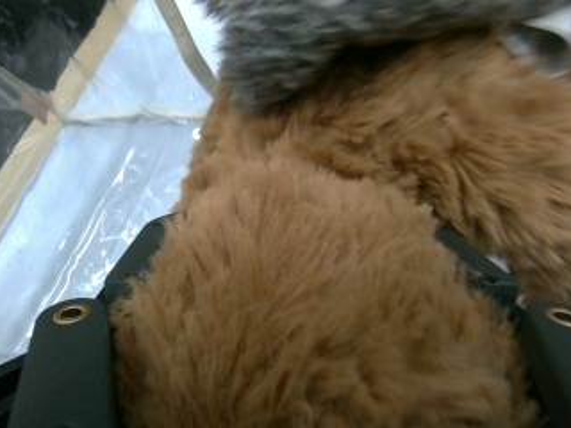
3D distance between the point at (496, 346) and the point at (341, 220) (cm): 3
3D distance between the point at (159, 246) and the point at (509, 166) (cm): 8
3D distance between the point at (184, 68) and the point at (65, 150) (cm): 14
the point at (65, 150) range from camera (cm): 35
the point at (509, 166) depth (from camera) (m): 0.09
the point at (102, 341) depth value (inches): 2
